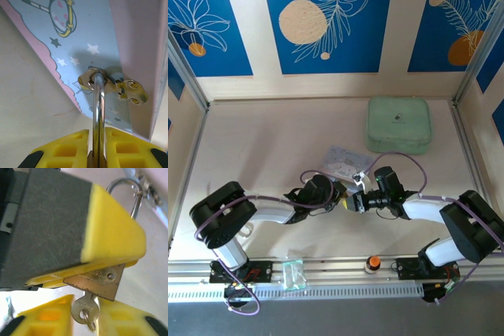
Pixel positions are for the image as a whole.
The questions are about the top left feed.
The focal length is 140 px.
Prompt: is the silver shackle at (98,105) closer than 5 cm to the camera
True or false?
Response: false

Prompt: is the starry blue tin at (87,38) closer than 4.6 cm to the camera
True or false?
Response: false

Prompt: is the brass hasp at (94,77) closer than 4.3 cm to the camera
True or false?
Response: false

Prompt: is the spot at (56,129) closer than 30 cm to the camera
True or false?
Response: true

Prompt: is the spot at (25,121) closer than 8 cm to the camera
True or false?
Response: false

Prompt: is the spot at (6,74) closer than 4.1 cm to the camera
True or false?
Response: false

